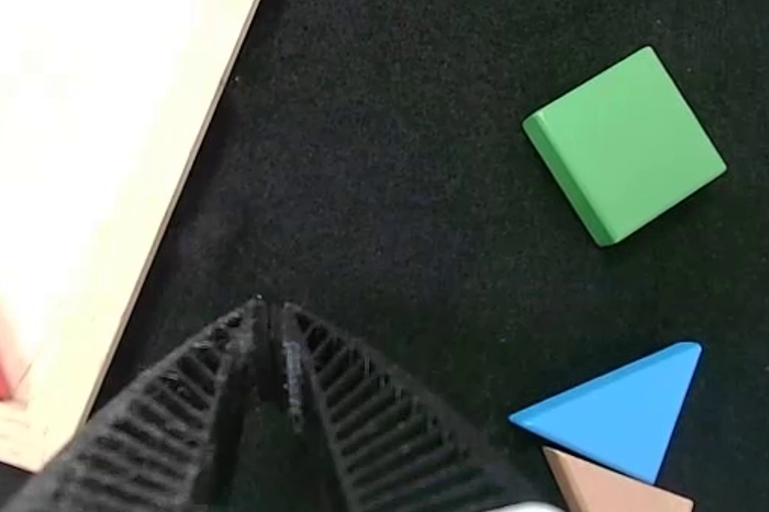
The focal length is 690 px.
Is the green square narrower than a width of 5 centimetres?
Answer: Yep
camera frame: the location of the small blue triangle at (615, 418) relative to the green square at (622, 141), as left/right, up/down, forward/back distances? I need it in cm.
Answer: left by 0.5, down by 6.3, back by 0.8
